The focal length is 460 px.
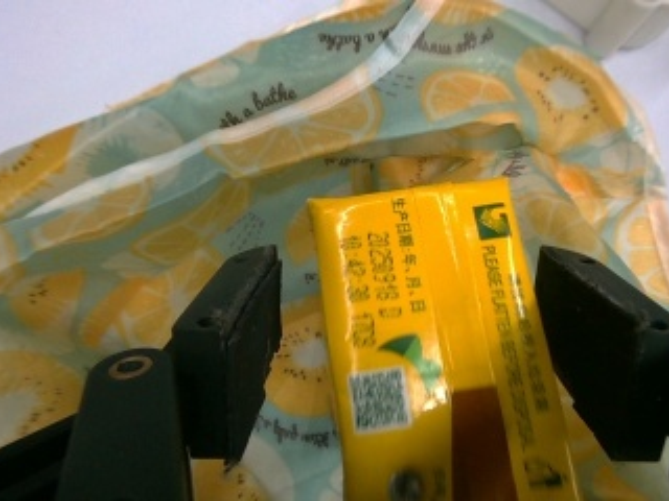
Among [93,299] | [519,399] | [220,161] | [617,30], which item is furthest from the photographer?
[617,30]

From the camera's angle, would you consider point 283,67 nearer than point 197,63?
Yes

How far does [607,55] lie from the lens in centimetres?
21.1

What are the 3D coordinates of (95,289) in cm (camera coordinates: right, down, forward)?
(-8.7, 1.4, 17.2)

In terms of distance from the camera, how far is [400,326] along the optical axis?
0.08 metres

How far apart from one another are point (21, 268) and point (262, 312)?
86 millimetres

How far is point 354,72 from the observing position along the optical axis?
13.9 centimetres

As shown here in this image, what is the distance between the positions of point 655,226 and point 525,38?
86 millimetres

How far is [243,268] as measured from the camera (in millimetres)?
92

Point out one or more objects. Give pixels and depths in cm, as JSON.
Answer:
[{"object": "small code square", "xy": [381, 399], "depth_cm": 7.6}]

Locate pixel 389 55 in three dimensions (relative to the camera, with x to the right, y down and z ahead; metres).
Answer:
(0.017, -0.060, 0.139)

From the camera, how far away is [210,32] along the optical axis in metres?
0.22

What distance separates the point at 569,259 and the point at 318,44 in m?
0.10

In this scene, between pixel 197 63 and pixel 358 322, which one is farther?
pixel 197 63

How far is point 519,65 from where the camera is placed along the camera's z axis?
0.490ft

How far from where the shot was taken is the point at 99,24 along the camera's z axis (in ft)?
0.71

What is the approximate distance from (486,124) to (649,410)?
0.09m

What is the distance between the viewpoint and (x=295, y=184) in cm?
19.3
